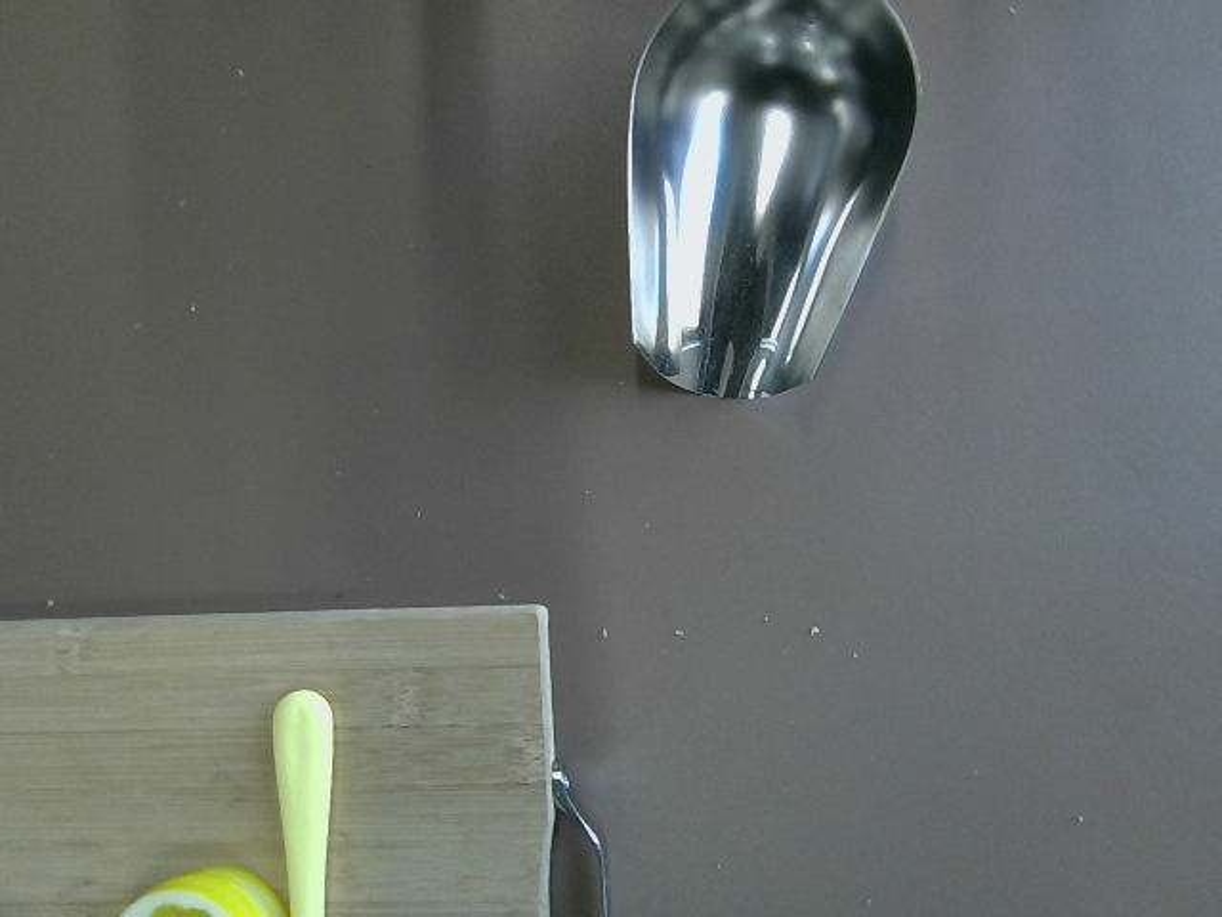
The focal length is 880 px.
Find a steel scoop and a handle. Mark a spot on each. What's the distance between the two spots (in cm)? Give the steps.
Steel scoop: at (774, 106), depth ≈ 30.8 cm
Handle: at (302, 725), depth ≈ 32.5 cm
Difference in the image plane ≈ 27.9 cm
Depth difference = 32.5 - 30.8 = 1.7 cm
Total distance = sqrt(difference in the image plane^2 + depth difference^2) = sqrt(27.9^2 + 1.7^2) = 28.0 cm
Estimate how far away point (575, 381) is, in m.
0.34
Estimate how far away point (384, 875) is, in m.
0.33
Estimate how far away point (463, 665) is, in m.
0.33
